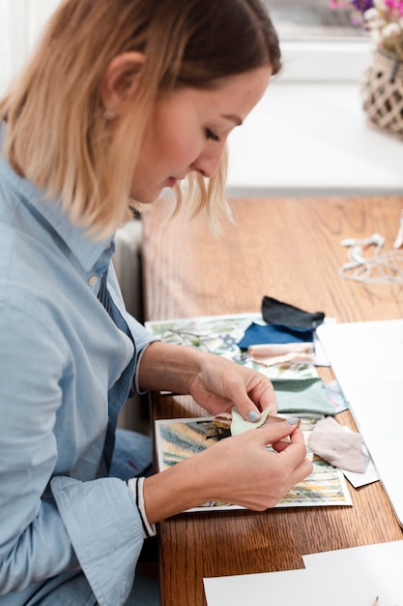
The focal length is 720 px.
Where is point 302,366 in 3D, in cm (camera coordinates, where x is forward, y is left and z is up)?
(113, -16, -10)

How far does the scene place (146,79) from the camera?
2.34ft

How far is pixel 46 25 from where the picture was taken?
741mm

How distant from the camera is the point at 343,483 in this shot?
92 cm

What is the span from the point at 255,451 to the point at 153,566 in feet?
1.21

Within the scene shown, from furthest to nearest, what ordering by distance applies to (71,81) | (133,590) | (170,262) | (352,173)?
(352,173) → (170,262) → (133,590) → (71,81)

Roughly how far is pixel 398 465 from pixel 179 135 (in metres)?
0.51

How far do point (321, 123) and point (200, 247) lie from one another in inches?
28.6

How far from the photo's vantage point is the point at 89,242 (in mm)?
822

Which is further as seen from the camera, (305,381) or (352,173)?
(352,173)

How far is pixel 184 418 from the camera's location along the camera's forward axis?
3.37 ft

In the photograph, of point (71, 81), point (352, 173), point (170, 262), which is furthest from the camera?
point (352, 173)

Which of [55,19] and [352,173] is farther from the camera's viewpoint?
[352,173]

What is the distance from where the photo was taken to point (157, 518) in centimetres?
84

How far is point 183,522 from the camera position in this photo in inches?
34.1

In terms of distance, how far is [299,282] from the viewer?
132cm

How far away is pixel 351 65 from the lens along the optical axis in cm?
217

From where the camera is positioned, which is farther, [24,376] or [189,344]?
[189,344]

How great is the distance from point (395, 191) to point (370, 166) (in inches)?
3.9

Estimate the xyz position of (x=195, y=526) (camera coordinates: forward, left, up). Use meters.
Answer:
(0.86, 0.01, -0.27)

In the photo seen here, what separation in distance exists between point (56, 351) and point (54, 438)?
0.36 ft

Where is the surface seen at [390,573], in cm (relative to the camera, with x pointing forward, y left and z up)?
(81, -21, -30)

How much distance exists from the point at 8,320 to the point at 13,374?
0.05 m
